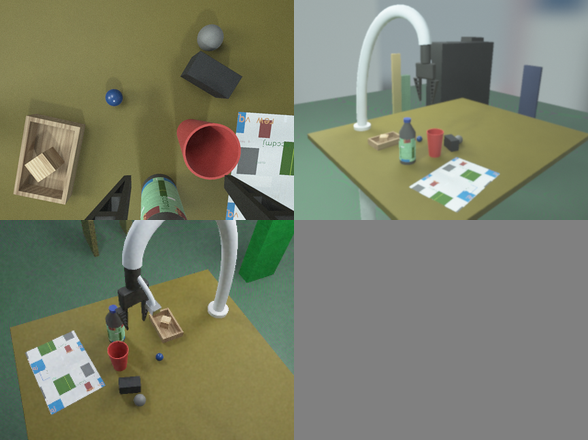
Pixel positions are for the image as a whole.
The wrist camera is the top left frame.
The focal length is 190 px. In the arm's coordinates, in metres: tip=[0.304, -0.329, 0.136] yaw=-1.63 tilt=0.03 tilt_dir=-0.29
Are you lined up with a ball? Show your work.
Ball: at (114, 97)
Spot straight below the gripper: (156, 122)
Offset right in the image ≈ -0.074 m
Offset up in the image ≈ 0.049 m
Image right, in the arm's axes = (cos(yaw), sin(yaw)) = (cos(-1.63), sin(-1.63)) = (-0.059, -0.998)
Image up, in the arm's axes = (-sin(yaw), cos(yaw)) = (0.998, -0.059)
Move = offset right × image right + offset up × image up = -0.074 × (-0.059, -0.998) + 0.049 × (0.998, -0.059) = (0.053, 0.071) m
Goal = tip + move = (0.304, -0.329) + (0.053, 0.071) = (0.357, -0.258) m
Distance to move = √(0.053² + 0.071²) = 0.089 m
Lined up (within 0.02 m)? 0.089 ≥ 0.02, so no
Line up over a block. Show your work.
Block: at (45, 164)
Spot straight below the gripper: (156, 122)
Offset right in the image ≈ -0.191 m
Offset up in the image ≈ -0.065 m
Image right, in the arm's axes = (cos(yaw), sin(yaw)) = (cos(-1.63), sin(-1.63)) = (-0.059, -0.998)
Image up, in the arm's axes = (-sin(yaw), cos(yaw)) = (0.998, -0.059)
Move = offset right × image right + offset up × image up = -0.191 × (-0.059, -0.998) + (-0.065) × (0.998, -0.059) = (-0.054, 0.194) m
Goal = tip + move = (0.304, -0.329) + (-0.054, 0.194) = (0.250, -0.135) m
Distance to move = √((-0.054)² + 0.194²) = 0.201 m
Lined up already (within 0.02 m)? 0.201 ≥ 0.02, so no
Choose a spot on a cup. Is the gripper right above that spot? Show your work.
Cup: at (208, 148)
Spot straight below the gripper: (156, 122)
Offset right in the image ≈ 0.086 m
Offset up in the image ≈ -0.037 m
Image right, in the arm's axes = (cos(yaw), sin(yaw)) = (cos(-1.63), sin(-1.63)) = (-0.059, -0.998)
Image up, in the arm's axes = (-sin(yaw), cos(yaw)) = (0.998, -0.059)
Move = offset right × image right + offset up × image up = 0.086 × (-0.059, -0.998) + (-0.037) × (0.998, -0.059) = (-0.042, -0.084) m
Goal = tip + move = (0.304, -0.329) + (-0.042, -0.084) = (0.262, -0.413) m
Distance to move = √((-0.042)² + (-0.084)²) = 0.094 m
Lined up (within 0.02 m)? 0.094 ≥ 0.02, so no
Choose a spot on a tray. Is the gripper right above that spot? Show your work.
Tray: at (41, 142)
Spot straight below the gripper: (156, 122)
Offset right in the image ≈ -0.216 m
Offset up in the image ≈ -0.038 m
Image right, in the arm's axes = (cos(yaw), sin(yaw)) = (cos(-1.63), sin(-1.63)) = (-0.059, -0.998)
Image up, in the arm's axes = (-sin(yaw), cos(yaw)) = (0.998, -0.059)
Move = offset right × image right + offset up × image up = -0.216 × (-0.059, -0.998) + (-0.038) × (0.998, -0.059) = (-0.025, 0.218) m
Goal = tip + move = (0.304, -0.329) + (-0.025, 0.218) = (0.279, -0.111) m
Distance to move = √((-0.025)² + 0.218²) = 0.219 m
Lined up (within 0.02 m)? 0.219 ≥ 0.02, so no
